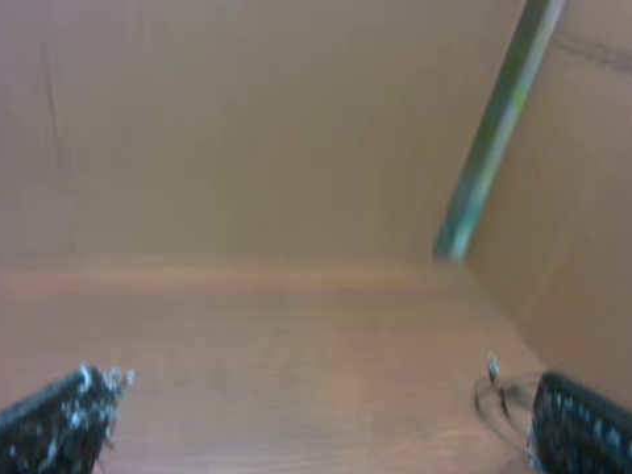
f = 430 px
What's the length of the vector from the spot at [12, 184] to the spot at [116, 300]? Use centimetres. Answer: 22.9cm.
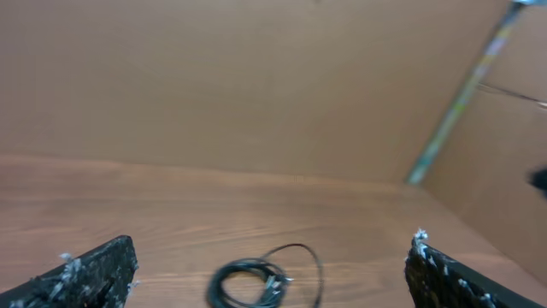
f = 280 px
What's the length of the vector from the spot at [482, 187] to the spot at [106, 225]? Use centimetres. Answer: 111.3cm.
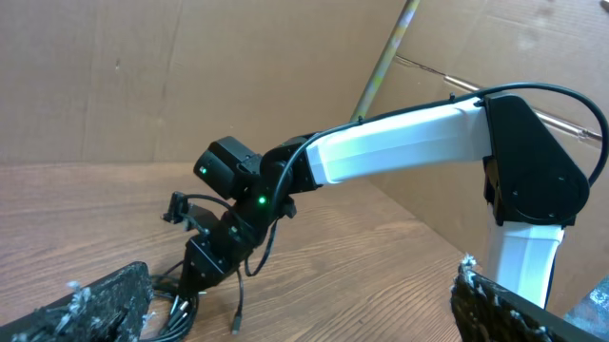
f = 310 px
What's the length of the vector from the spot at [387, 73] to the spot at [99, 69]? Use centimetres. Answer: 88.5cm.
